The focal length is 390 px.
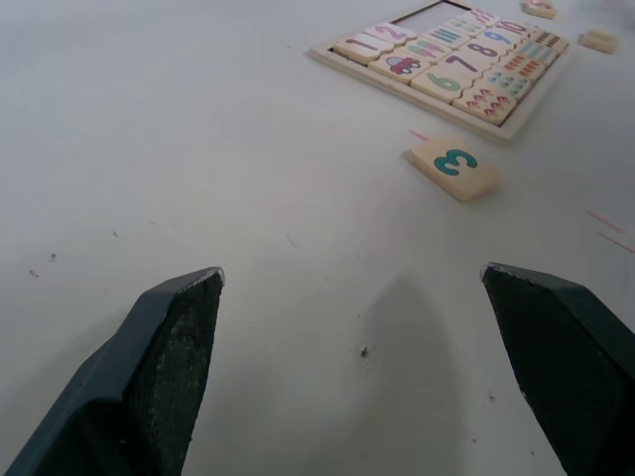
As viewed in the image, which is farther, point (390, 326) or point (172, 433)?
point (390, 326)

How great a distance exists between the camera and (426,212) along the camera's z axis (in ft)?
0.548

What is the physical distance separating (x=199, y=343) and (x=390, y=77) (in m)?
0.209

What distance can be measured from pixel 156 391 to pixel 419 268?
0.335 ft

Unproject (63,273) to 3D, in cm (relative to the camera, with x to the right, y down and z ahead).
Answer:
(-8.1, 1.2, 12.0)

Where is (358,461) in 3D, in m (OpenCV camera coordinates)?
(0.010, 0.057, 0.097)

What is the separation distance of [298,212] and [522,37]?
0.960 ft

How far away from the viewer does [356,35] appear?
27.2 centimetres

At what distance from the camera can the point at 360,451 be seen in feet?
0.325

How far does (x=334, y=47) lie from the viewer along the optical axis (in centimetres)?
25.4

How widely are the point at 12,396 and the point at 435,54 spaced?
0.288 metres

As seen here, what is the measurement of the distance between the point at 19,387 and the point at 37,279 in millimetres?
34

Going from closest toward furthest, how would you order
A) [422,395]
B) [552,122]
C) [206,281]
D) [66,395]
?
[66,395]
[206,281]
[422,395]
[552,122]

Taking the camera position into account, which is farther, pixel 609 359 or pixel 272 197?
pixel 272 197

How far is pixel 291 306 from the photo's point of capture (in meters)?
0.124

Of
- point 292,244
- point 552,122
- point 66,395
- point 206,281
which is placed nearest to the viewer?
point 66,395

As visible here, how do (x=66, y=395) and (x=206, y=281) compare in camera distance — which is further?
(x=206, y=281)

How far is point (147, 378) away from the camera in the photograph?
60 mm

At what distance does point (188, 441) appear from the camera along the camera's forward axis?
7.5 centimetres

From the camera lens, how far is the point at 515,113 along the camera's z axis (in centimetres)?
23.1

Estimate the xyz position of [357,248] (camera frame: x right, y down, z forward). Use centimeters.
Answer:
(1.4, 0.5, 14.5)

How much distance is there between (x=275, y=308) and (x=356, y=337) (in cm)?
2.7

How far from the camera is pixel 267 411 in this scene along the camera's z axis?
10.1 centimetres
